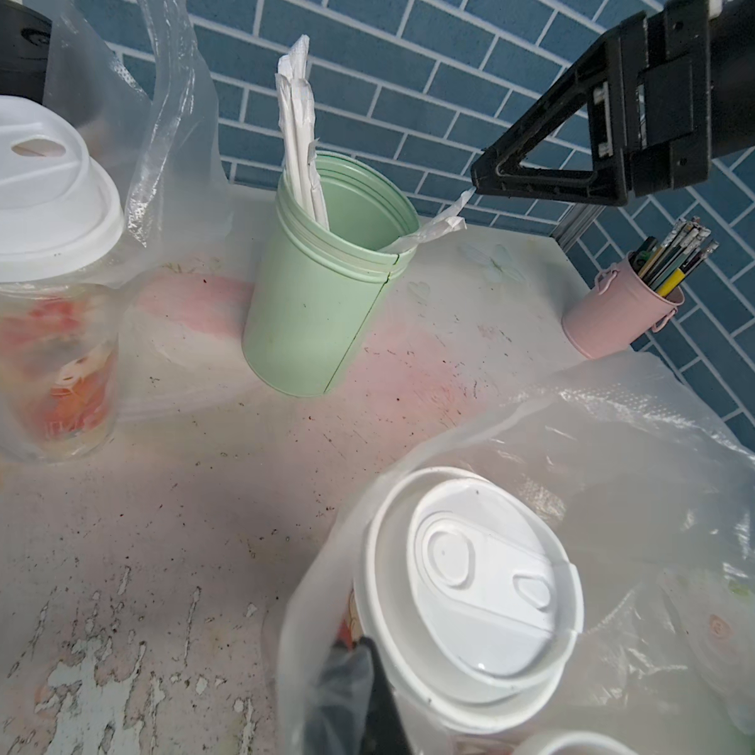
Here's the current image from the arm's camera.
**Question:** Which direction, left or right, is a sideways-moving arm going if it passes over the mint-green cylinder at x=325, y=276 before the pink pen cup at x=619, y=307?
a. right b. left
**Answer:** a. right

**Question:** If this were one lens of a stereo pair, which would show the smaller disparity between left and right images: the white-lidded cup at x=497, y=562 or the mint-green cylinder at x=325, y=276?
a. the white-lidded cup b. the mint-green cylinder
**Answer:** b. the mint-green cylinder

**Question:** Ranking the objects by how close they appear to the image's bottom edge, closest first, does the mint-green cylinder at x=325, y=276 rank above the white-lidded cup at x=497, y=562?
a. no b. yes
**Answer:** a. no

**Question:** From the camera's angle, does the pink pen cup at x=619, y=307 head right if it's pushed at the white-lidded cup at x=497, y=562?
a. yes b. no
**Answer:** b. no

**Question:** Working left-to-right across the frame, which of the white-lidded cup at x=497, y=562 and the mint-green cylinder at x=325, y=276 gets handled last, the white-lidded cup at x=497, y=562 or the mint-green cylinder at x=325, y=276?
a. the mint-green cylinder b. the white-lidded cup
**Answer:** b. the white-lidded cup

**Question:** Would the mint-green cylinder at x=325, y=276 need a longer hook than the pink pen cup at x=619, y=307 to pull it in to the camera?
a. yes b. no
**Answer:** b. no

